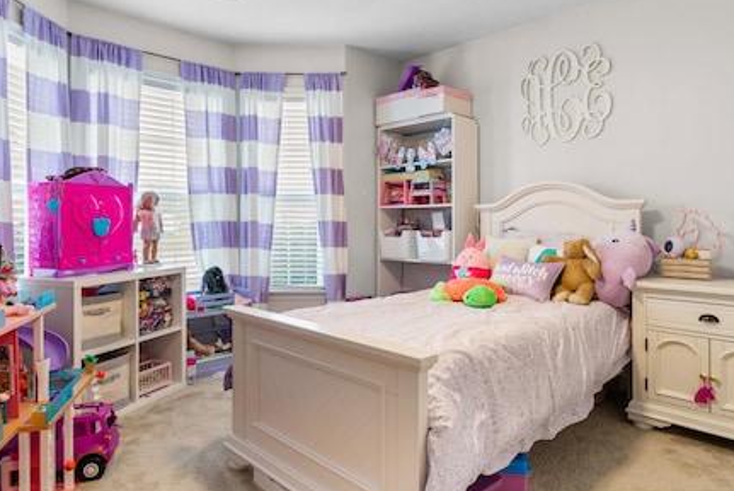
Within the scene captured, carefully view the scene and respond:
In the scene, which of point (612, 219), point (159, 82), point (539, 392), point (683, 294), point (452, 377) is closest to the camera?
point (452, 377)

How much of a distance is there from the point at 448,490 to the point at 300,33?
10.9 ft

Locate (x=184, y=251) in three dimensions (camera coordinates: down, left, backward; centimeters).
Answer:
(4, 143, -378)

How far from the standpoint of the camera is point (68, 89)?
308cm

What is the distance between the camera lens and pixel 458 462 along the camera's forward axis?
1.54m

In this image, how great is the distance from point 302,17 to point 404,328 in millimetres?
2421

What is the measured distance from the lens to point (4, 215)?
2572 millimetres

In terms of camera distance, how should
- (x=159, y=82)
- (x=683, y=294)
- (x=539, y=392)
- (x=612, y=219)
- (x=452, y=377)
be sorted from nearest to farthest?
(x=452, y=377) < (x=539, y=392) < (x=683, y=294) < (x=612, y=219) < (x=159, y=82)

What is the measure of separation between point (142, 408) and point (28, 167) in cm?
158

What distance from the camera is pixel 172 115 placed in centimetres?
367

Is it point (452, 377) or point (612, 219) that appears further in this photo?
point (612, 219)

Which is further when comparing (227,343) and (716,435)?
(227,343)

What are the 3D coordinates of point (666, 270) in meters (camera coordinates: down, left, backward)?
(0.13, -1.71, -2.72)

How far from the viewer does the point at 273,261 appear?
4.12m

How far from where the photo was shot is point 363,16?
3.32 metres

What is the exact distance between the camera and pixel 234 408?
2263 mm

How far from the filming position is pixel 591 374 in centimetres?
234

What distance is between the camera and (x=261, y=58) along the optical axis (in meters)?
3.95

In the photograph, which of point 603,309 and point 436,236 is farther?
point 436,236

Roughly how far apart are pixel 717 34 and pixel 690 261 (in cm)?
133

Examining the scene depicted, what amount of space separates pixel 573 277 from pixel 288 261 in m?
2.34

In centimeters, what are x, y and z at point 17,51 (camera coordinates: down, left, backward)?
(-113, 204, -274)

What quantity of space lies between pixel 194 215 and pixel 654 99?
333 centimetres
